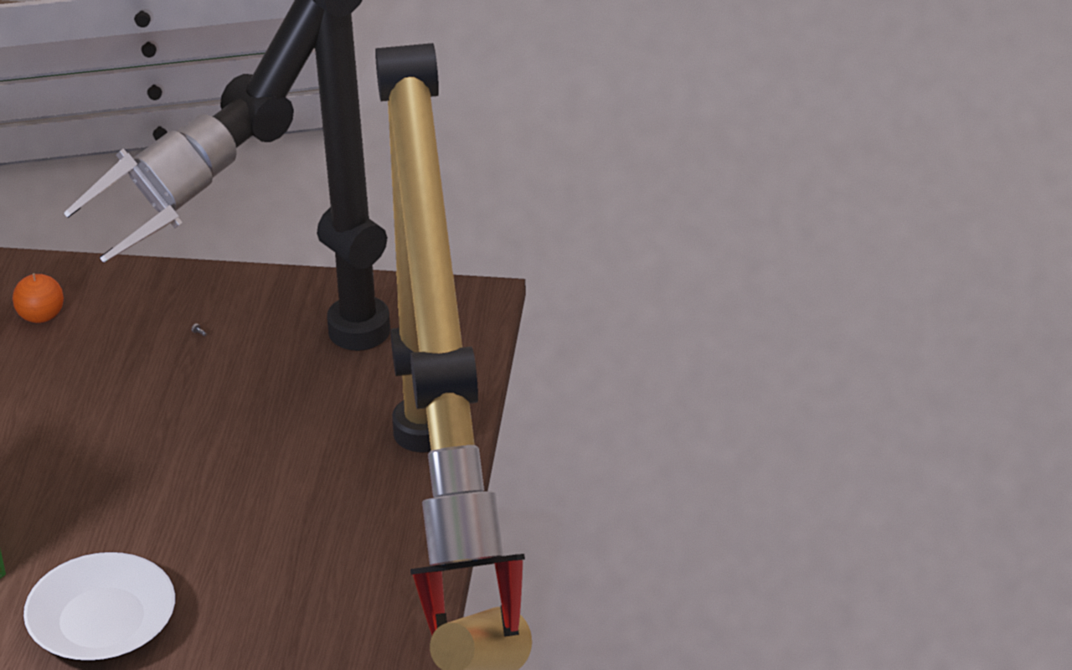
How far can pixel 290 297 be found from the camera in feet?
10.099

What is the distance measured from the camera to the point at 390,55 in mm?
2462

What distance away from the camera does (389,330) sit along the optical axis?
3.006 metres

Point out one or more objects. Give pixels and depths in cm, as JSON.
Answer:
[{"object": "cup", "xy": [480, 643], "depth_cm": 227.8}]

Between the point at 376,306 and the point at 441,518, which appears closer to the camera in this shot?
the point at 441,518

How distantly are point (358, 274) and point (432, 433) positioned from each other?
0.628 m

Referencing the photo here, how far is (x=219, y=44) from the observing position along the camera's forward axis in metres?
4.343

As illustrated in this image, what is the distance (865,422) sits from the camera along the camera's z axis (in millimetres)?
3841

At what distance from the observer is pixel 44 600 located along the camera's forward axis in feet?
8.661

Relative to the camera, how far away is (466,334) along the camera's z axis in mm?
3015

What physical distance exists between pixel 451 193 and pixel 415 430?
156.9cm

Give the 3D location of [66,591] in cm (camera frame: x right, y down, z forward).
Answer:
(-51.9, 28.4, 265.8)

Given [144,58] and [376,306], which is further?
[144,58]

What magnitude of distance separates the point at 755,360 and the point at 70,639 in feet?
5.370

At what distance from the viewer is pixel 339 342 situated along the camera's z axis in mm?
2988

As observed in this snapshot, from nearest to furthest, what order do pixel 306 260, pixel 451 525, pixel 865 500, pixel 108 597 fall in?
1. pixel 451 525
2. pixel 108 597
3. pixel 865 500
4. pixel 306 260

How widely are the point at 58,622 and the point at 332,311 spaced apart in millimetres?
573

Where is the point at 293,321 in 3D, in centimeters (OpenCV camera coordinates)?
(-30.7, -1.7, 304.1)
